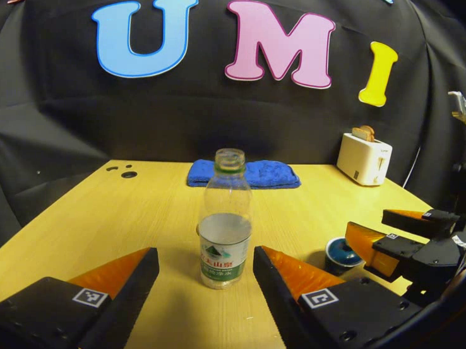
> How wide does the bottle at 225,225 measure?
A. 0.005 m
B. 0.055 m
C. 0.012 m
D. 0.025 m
B
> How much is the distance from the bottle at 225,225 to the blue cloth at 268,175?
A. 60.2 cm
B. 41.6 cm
B
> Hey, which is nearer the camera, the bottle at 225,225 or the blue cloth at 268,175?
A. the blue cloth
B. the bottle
B
